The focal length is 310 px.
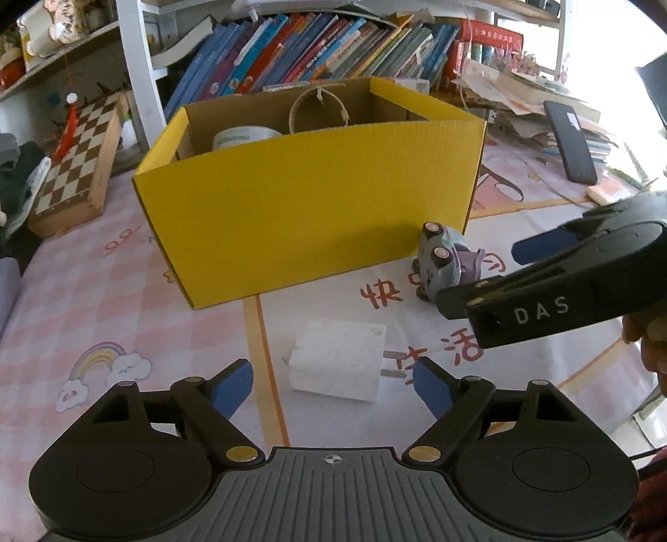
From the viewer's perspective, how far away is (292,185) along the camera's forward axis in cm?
17.7

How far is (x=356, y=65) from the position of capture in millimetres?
513

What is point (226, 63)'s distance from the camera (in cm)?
45.1

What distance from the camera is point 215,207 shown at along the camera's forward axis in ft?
0.565

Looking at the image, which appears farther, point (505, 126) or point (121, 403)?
point (505, 126)

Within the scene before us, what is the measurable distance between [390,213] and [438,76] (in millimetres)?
587

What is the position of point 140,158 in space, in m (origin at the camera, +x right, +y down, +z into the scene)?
(-0.401, -0.266, 0.511)

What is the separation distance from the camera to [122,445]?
2.11 inches

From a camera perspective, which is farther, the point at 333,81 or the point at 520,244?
the point at 333,81

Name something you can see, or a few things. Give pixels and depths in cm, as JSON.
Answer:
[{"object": "small grey-blue toy car", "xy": [444, 261], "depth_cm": 19.5}, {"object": "white wall charger", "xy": [340, 361], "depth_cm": 16.4}, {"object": "chessboard", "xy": [79, 167], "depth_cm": 32.9}, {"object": "yellow cardboard box", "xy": [309, 217], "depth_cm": 19.8}, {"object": "black phone", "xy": [569, 142], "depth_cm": 37.6}]

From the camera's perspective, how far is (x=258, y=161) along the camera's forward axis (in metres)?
0.160

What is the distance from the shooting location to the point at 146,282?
25.1cm

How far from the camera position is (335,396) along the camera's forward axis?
17.7 centimetres

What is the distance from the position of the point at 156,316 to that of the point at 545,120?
646 millimetres

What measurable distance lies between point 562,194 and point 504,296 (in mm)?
388

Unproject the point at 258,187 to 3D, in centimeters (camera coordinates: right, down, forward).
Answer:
(-4.5, -5.8, 17.2)

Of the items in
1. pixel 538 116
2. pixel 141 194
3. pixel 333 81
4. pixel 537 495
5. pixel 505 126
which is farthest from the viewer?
pixel 505 126

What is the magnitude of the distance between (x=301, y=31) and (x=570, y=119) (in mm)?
527
